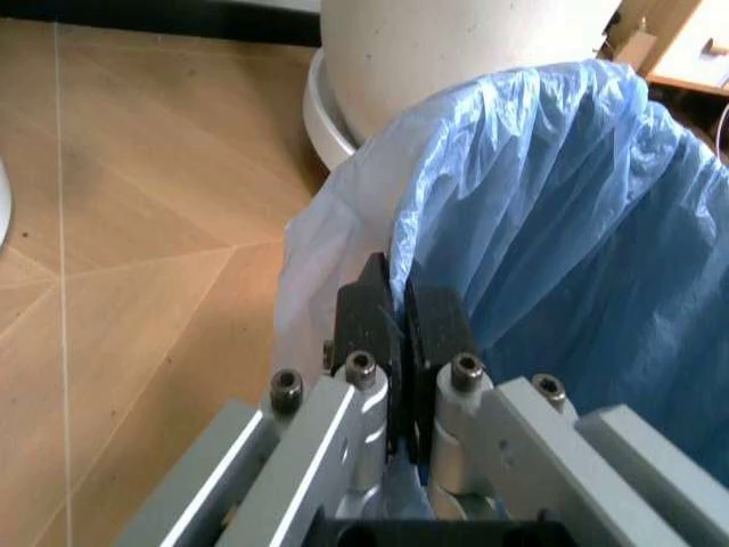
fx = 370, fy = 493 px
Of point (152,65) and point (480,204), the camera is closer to point (480,204).
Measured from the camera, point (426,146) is 12.5 cm away.
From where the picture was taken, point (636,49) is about 100.3 cm away.
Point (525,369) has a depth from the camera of 24.2 cm.
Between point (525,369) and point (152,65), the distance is 73.9 cm.
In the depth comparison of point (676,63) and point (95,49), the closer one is point (95,49).
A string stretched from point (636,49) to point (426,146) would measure 122.1 cm.
